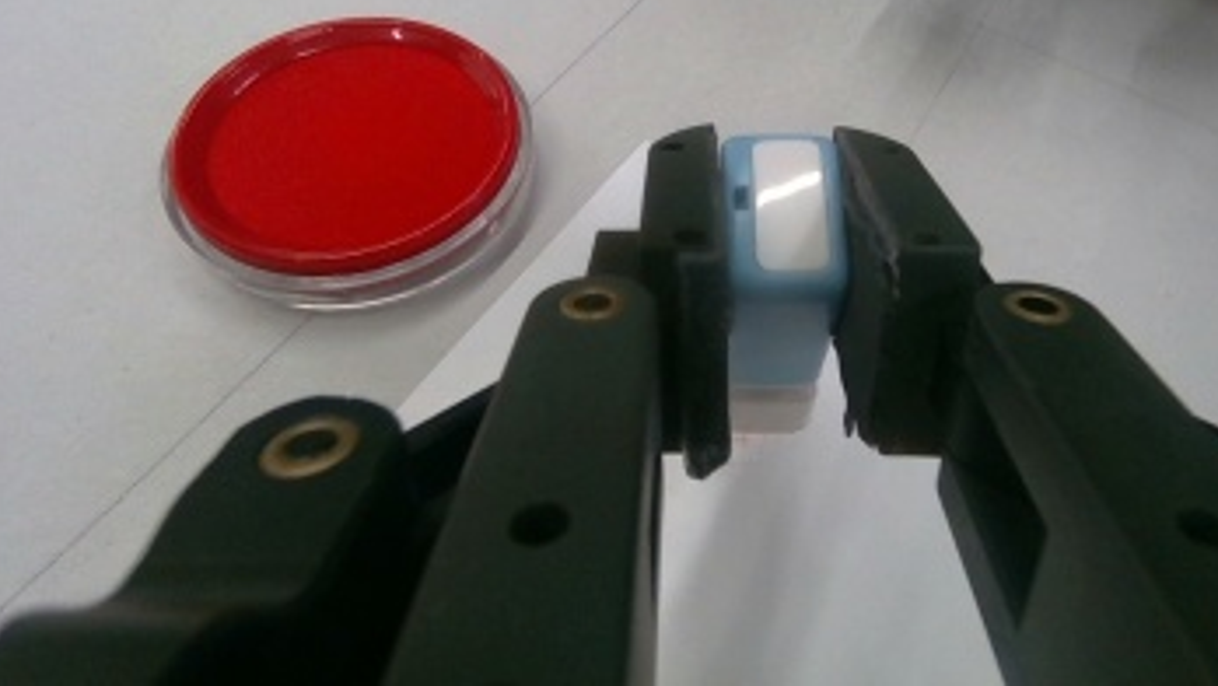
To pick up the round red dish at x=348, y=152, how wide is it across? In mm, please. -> The round red dish at x=348, y=152: about 76 mm.
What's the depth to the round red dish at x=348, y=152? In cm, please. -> I'd estimate 17.3 cm.
